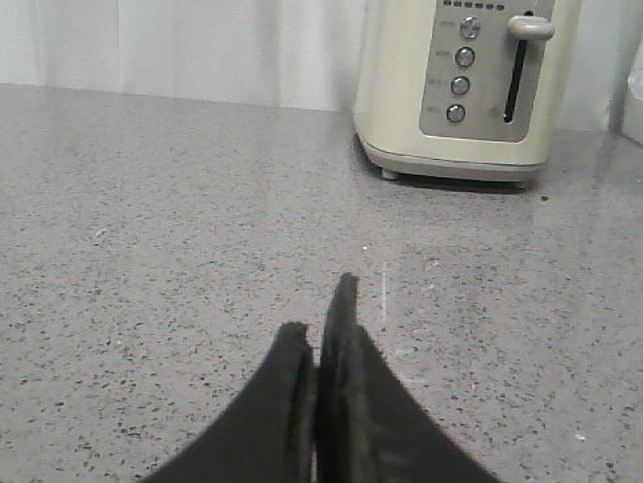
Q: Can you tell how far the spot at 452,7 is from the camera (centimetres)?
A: 45.8 cm
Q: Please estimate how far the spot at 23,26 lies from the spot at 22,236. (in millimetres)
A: 431 mm
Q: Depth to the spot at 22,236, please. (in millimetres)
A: 382 mm
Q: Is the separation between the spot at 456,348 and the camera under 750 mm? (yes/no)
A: yes
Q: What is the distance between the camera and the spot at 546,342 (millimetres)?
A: 317 mm
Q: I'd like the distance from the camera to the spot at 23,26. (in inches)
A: 28.1 in
